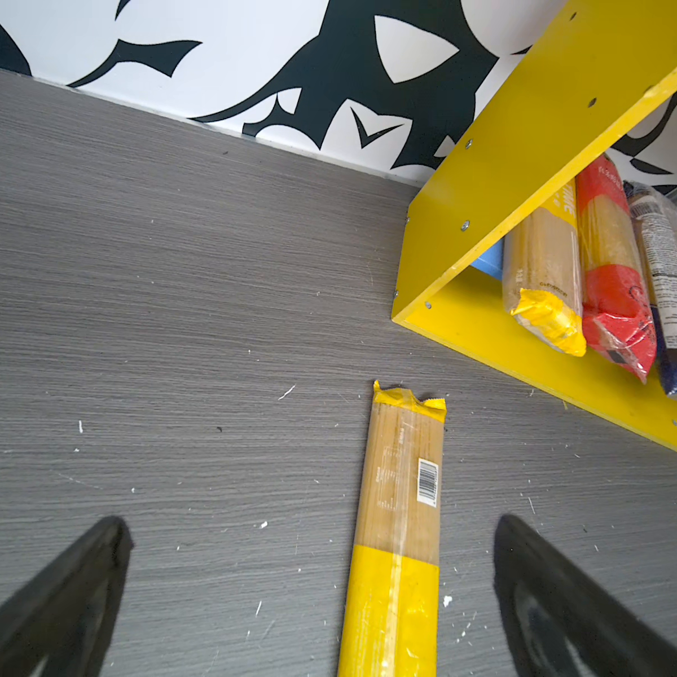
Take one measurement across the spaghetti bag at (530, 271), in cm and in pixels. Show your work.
Real size: about 7.3 cm
Endpoints: (503, 273), (580, 268)
Size in pixels = sqrt((580 - 503)^2 + (273 - 268)^2) = 77 px
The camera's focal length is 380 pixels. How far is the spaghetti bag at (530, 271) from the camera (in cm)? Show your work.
Distance = focal length * real size / size in pixels = 380 * 7.3 / 77 = 36.0 cm
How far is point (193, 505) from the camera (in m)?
0.325
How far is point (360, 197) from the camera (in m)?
0.552
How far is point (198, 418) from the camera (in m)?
0.355
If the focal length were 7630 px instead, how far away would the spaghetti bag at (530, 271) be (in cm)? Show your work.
Distance = focal length * real size / size in pixels = 7630 * 7.3 / 77 = 723.4 cm
